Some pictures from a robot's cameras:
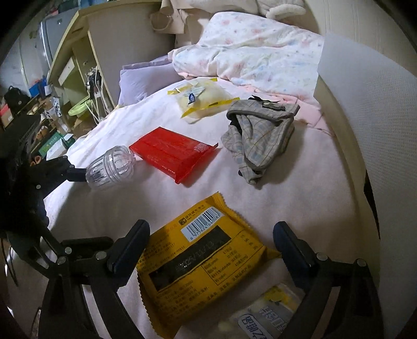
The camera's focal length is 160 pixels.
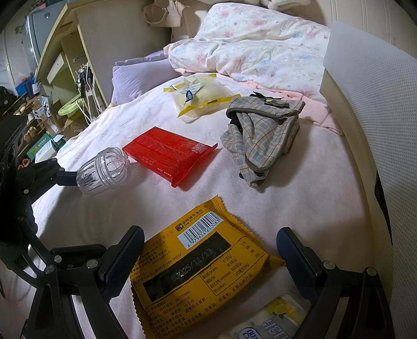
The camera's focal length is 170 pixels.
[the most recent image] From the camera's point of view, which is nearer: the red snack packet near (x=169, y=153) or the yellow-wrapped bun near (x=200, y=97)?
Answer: red snack packet
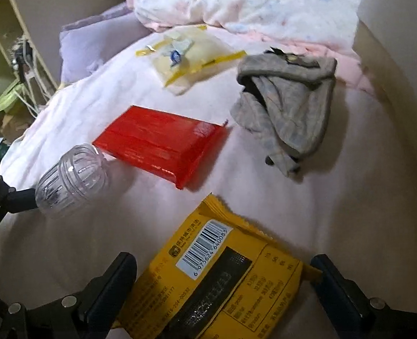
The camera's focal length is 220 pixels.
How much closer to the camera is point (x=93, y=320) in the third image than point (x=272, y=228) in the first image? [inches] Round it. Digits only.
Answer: 2
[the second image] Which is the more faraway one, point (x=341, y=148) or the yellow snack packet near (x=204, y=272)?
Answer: point (x=341, y=148)
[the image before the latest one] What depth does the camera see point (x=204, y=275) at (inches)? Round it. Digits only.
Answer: 3
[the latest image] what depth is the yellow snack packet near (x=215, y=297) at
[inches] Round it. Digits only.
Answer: 3
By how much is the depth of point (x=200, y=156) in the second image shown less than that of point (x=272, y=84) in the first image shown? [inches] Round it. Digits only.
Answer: 3
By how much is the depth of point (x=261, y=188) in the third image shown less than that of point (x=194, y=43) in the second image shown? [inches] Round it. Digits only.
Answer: 8
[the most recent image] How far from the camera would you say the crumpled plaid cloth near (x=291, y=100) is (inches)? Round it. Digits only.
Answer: 5
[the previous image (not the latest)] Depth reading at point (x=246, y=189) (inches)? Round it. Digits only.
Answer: 6
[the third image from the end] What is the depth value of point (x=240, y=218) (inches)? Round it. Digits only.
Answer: 5
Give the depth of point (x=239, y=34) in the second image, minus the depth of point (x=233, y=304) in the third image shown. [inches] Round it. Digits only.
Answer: 9
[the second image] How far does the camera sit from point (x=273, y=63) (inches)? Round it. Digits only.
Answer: 10
